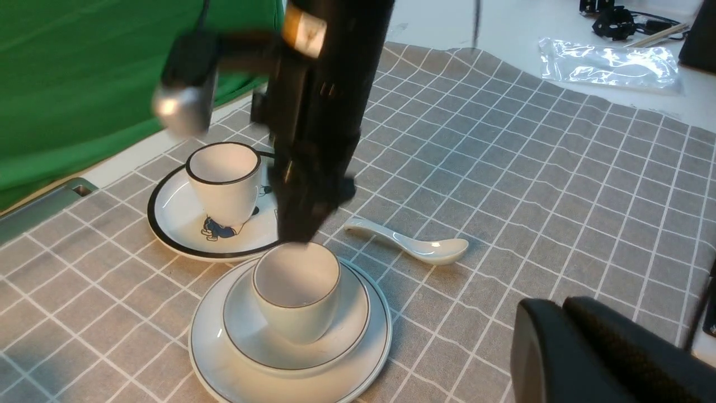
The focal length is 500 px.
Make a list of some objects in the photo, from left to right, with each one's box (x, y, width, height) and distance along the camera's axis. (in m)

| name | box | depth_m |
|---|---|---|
| green cloth | [0, 0, 282, 211] | 0.605 |
| white plate | [147, 152, 131, 111] | 0.572 |
| white cup | [185, 142, 77, 85] | 0.547 |
| white plate | [189, 260, 203, 143] | 0.422 |
| white plate | [223, 260, 147, 117] | 0.445 |
| white cup | [252, 243, 89, 102] | 0.423 |
| white spoon | [343, 218, 126, 48] | 0.539 |
| clear plastic bag | [539, 38, 143, 55] | 0.925 |

